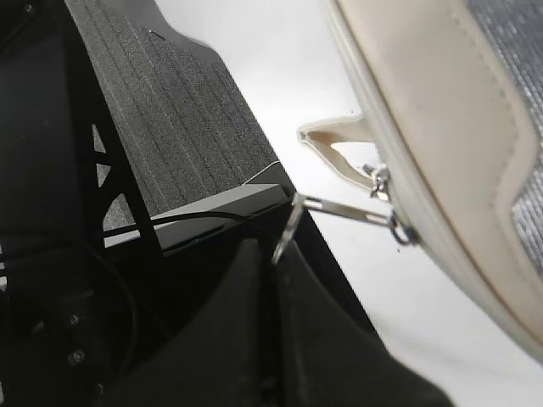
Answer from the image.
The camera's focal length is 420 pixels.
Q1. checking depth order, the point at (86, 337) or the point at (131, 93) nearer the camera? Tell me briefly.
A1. The point at (86, 337) sits closer.

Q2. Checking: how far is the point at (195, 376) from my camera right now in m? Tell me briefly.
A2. Estimated at 0.061 meters.

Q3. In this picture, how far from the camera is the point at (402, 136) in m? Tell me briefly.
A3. Depth: 0.118 meters.

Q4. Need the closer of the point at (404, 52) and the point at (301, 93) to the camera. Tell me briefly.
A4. Closer: the point at (404, 52)

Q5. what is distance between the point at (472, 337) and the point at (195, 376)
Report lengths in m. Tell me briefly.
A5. Just about 0.201 meters.

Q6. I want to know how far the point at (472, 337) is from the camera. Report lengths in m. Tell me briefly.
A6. The camera is 0.218 meters from the point at (472, 337).

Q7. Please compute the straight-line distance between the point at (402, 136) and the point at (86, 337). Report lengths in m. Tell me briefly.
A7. ~0.277 meters

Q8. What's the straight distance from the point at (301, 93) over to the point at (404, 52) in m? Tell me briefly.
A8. Best guess: 0.164 meters.

